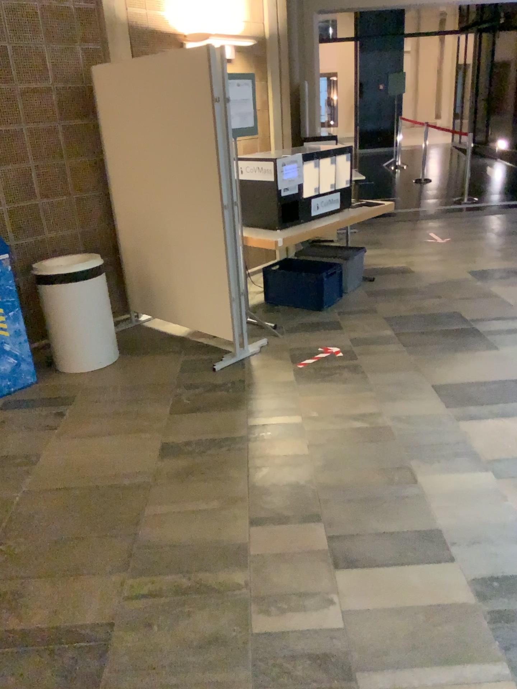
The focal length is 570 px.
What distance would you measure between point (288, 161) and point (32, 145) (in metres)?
1.85

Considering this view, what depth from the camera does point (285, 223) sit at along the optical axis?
4.42 metres

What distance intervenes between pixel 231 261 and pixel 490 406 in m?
1.77

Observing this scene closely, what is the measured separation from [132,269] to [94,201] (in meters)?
0.59

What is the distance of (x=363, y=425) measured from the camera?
3.00 meters

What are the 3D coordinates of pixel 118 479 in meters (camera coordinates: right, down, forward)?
(-0.66, 0.67, 2.70)

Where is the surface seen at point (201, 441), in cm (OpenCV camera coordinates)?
(-29, 54, 297)

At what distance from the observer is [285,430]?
3008 millimetres

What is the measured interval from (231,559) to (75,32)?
12.1 feet

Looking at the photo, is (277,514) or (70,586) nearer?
(70,586)

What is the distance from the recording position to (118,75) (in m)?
3.85

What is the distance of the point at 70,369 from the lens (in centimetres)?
384

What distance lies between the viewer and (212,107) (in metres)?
3.39

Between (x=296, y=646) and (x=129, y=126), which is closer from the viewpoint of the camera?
(x=296, y=646)

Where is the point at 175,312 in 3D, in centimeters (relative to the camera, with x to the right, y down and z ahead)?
(-61, -18, 422)

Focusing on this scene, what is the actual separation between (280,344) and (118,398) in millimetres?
1243

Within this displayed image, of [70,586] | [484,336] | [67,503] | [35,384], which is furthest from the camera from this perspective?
[484,336]

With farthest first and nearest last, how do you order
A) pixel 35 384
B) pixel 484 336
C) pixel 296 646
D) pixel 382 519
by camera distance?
1. pixel 484 336
2. pixel 35 384
3. pixel 382 519
4. pixel 296 646

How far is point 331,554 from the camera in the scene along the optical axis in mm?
2141

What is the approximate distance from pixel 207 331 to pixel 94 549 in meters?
2.03

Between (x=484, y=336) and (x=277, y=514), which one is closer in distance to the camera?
(x=277, y=514)

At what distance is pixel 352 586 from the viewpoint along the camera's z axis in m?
1.99

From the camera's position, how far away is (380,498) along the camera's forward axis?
7.99 feet
